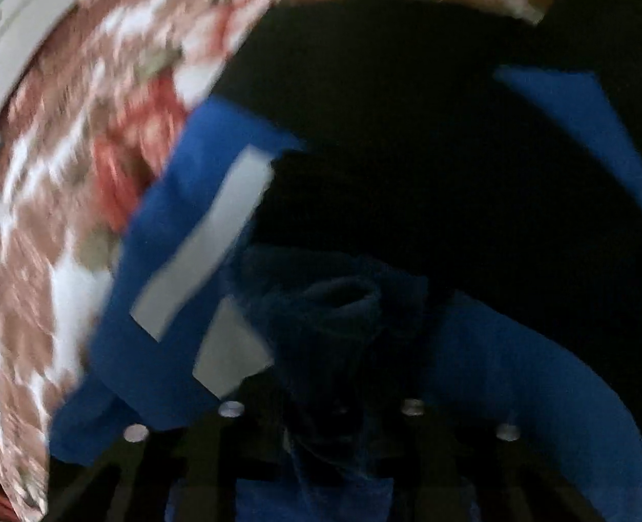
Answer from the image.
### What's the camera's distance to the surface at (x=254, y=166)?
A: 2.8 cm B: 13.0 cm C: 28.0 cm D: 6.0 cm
B: 13.0 cm

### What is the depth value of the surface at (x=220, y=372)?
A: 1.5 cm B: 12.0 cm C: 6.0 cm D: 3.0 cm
B: 12.0 cm

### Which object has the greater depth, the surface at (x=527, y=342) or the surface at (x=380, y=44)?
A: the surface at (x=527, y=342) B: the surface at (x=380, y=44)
B: the surface at (x=380, y=44)

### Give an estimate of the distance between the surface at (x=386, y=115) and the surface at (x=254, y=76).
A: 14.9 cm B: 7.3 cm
B: 7.3 cm

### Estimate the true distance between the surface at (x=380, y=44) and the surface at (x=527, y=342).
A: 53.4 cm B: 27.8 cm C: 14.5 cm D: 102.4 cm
C: 14.5 cm

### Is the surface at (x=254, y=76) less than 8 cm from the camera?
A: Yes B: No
B: No

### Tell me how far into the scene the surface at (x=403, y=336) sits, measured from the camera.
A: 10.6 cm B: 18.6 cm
A: 10.6 cm

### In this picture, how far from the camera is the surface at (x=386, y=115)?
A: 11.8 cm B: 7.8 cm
A: 11.8 cm

